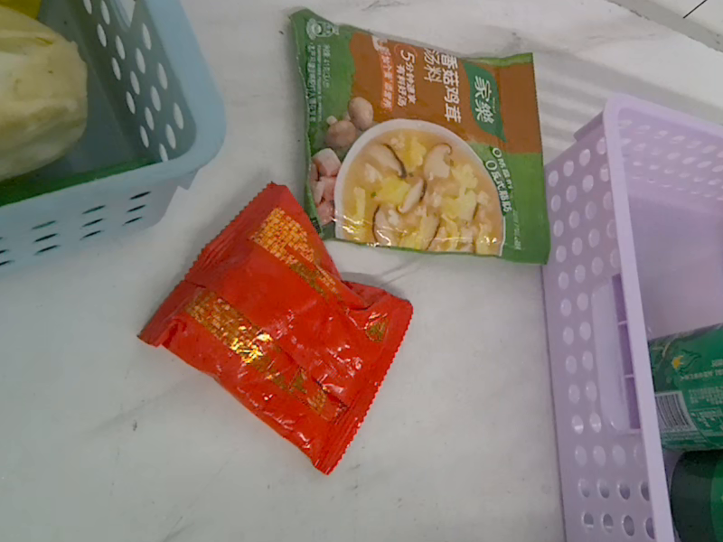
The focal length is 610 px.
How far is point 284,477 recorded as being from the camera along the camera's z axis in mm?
281

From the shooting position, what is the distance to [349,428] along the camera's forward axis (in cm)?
28.5

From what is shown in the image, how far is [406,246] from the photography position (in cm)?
31.7

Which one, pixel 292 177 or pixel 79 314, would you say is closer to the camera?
pixel 79 314

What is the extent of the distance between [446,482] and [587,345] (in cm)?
9.7

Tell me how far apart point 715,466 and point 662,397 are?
0.147ft

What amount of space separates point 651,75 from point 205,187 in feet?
1.166

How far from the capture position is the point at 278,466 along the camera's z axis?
11.06 inches

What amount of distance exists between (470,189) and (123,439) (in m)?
0.201

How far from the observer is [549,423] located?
34.0 centimetres

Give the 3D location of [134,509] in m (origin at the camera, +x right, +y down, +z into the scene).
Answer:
(-0.085, 0.086, 0.258)

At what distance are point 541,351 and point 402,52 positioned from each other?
181mm

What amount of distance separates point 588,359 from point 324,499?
14.5 centimetres

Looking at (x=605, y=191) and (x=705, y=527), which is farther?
(x=705, y=527)

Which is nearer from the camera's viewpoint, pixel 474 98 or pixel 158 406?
pixel 158 406

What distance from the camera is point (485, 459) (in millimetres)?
320

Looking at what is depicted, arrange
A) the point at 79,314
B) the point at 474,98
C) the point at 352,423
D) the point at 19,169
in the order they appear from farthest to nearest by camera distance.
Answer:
the point at 474,98 > the point at 352,423 > the point at 79,314 > the point at 19,169

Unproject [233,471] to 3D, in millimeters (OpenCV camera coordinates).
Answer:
(-51, 79, 273)

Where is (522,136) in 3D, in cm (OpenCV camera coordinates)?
(10.1, -7.7, 35.7)

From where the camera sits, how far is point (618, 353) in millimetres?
281

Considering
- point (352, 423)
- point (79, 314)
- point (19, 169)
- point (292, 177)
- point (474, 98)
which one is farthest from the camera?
point (474, 98)

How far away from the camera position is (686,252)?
0.414 meters

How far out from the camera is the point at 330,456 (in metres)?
0.280
